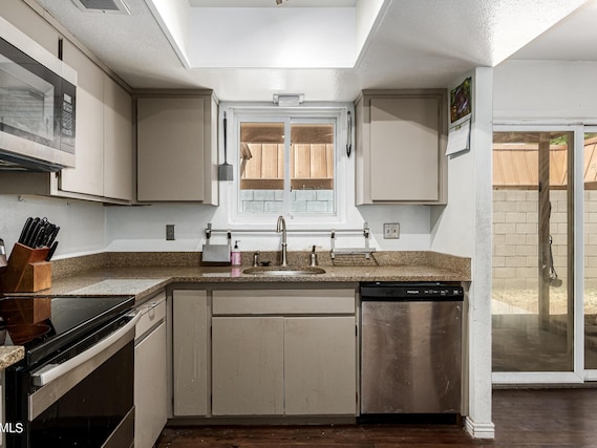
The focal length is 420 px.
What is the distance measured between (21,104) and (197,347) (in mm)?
1536

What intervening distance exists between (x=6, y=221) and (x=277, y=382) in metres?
1.62

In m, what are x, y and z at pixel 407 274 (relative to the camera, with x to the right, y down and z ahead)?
(0.63, 0.29, 2.44)

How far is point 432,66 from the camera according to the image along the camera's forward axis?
7.69 ft

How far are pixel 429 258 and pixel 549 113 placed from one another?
1.31 meters

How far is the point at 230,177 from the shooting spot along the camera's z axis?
294 centimetres

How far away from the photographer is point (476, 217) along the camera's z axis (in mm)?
2357

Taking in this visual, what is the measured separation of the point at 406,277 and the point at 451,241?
49cm

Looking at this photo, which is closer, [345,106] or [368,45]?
[368,45]

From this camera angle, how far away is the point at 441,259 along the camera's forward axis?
2.78m

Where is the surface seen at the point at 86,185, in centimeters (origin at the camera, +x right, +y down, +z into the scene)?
(-104, -19, 201)

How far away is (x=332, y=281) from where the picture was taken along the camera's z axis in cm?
237

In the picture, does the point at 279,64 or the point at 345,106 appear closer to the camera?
the point at 279,64

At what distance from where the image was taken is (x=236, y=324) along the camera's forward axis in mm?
2359

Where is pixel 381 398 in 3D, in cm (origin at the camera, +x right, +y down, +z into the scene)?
(47, 100, 240)

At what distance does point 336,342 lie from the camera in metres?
2.39

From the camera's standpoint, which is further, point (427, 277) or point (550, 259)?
point (550, 259)

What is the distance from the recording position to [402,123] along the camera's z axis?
273 centimetres

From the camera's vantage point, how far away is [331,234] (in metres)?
3.01

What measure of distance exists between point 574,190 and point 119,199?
3.10 m

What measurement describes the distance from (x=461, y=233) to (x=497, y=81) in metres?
1.21
